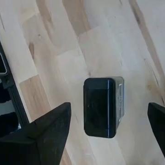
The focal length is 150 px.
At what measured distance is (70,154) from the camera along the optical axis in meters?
0.24

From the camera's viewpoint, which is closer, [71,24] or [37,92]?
[71,24]

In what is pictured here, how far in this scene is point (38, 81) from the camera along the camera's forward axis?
263 mm

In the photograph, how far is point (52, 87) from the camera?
25.3cm

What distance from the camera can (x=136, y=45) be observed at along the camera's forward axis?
0.20 m

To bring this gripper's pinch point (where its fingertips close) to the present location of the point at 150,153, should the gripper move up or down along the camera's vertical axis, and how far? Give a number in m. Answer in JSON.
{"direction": "down", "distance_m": 0.082}

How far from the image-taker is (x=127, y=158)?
0.21 m

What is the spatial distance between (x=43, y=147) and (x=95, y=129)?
0.08 meters

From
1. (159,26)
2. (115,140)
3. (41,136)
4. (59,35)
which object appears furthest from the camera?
(59,35)

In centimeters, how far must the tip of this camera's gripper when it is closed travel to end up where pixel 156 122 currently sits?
3.3

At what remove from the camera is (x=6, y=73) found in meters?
0.27

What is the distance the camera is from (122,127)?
0.21 metres

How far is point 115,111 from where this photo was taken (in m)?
0.14

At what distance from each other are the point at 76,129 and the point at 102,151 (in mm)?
52

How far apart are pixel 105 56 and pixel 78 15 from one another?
0.254 ft

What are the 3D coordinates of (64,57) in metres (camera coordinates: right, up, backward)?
(-0.028, 0.040, -0.242)

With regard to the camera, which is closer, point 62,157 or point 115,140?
point 115,140

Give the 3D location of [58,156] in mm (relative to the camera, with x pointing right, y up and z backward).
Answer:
(-13, -42, -84)

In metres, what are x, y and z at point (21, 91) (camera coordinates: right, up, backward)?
(-0.108, -0.017, -0.276)

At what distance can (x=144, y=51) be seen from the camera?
197 millimetres

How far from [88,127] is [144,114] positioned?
99 mm

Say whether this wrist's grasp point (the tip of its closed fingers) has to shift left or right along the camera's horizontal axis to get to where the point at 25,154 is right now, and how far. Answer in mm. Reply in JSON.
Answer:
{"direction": "left", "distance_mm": 40}

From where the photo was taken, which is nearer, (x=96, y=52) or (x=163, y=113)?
(x=163, y=113)

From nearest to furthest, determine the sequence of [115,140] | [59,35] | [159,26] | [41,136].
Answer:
1. [41,136]
2. [159,26]
3. [115,140]
4. [59,35]

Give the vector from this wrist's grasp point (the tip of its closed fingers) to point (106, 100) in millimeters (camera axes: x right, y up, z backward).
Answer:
(1, 3, -29)

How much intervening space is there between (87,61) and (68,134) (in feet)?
0.41
